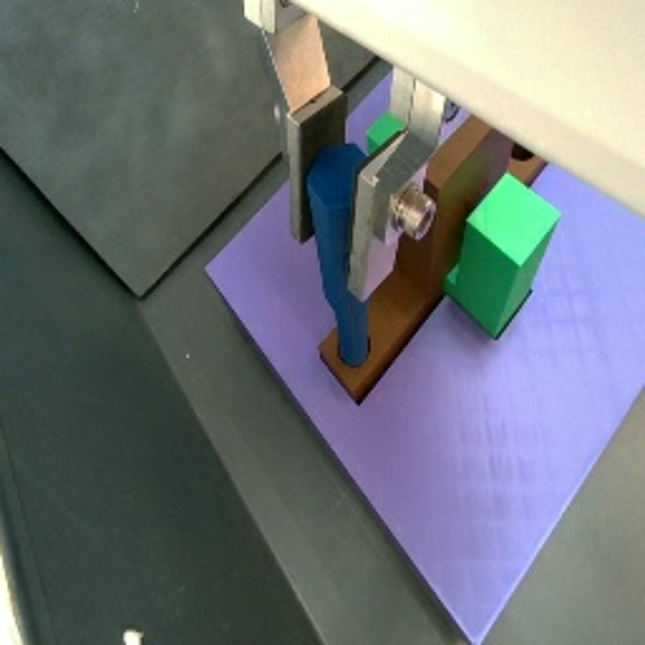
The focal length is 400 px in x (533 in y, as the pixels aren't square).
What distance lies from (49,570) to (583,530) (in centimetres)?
26.5

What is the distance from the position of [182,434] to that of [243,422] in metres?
0.04

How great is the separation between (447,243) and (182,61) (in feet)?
0.86

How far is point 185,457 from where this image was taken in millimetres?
253

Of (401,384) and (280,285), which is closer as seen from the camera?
(401,384)

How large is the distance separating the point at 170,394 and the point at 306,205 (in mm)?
188

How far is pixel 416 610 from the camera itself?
0.23 meters

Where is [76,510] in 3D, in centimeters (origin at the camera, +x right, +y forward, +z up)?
(-10.0, 16.3, -5.8)

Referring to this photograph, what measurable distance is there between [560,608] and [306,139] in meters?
0.23

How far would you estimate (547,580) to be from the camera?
0.722 ft

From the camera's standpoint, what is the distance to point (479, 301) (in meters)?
0.21

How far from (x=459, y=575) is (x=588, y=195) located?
0.620ft

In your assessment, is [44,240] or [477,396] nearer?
[477,396]

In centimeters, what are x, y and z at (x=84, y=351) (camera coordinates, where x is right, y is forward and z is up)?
(-14.2, 24.2, -1.2)

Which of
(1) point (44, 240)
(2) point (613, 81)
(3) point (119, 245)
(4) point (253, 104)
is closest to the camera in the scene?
(2) point (613, 81)

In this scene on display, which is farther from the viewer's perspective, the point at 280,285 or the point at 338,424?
the point at 280,285

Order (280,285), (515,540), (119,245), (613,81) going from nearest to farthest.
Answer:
(613,81)
(515,540)
(280,285)
(119,245)

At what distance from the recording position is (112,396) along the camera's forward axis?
235 millimetres

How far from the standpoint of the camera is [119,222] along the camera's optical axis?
1.087ft

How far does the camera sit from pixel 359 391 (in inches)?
8.74

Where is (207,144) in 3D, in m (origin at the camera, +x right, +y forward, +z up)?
(-0.095, 0.349, 0.120)

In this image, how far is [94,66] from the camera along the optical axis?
312mm

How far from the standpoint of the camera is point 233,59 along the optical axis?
347mm
